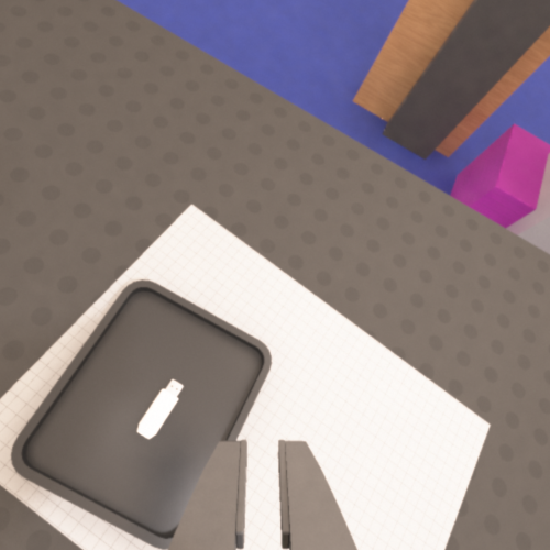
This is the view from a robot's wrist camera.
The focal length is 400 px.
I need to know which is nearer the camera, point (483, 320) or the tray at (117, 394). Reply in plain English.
the tray at (117, 394)
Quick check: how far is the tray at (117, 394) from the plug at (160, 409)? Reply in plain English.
Just about 0.043 m.
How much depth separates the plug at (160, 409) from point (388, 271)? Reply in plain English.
by 0.136 m
